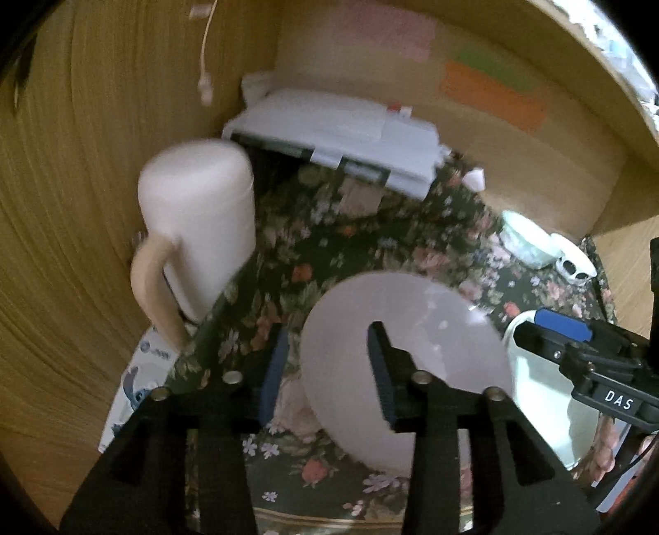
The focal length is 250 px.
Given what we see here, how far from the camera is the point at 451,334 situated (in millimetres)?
186

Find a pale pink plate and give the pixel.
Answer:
(416, 350)

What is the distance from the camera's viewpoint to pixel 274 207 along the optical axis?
27.9 cm

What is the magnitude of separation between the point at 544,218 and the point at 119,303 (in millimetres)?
699

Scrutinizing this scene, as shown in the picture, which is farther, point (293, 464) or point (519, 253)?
point (519, 253)

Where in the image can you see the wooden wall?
[74,205]

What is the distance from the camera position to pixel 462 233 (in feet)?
1.200

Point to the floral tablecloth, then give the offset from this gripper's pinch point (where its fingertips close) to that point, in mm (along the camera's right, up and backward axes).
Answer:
[329, 263], offset (1, 37, -146)

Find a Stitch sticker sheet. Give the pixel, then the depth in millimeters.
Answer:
(132,395), 127 millimeters

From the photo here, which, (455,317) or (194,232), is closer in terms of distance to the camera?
(194,232)

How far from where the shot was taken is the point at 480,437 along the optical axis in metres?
0.053

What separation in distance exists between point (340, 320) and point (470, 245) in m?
0.276

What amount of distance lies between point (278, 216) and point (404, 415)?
10.19 inches

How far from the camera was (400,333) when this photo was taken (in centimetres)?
19.3

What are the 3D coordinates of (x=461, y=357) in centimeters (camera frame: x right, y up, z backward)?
(10.6, -7.4, -17.3)

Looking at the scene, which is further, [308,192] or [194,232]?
[308,192]

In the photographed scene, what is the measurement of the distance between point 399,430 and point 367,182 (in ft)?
0.819

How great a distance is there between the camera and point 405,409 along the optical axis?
6.5cm

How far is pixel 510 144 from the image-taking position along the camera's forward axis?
0.327 meters

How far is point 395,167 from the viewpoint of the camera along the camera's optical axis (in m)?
0.195

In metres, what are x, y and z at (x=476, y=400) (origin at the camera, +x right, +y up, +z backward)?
(0.048, -0.044, -0.064)

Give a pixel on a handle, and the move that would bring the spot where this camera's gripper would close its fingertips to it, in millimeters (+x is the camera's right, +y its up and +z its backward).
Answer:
[151, 280], offset (-93, 27, 22)
